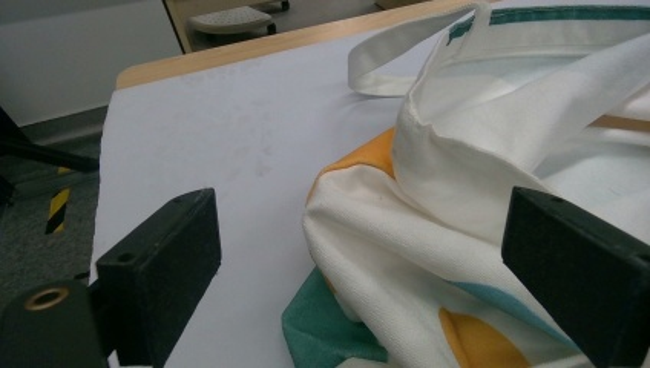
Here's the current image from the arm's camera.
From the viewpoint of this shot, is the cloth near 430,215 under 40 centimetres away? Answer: Yes.
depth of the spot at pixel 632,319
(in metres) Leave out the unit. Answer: 0.063
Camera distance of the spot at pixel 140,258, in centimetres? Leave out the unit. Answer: 6.3
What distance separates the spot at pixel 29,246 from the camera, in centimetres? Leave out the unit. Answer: 125.2
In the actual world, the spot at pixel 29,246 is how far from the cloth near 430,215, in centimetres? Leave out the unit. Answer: 161.1
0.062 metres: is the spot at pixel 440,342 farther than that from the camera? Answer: Yes.
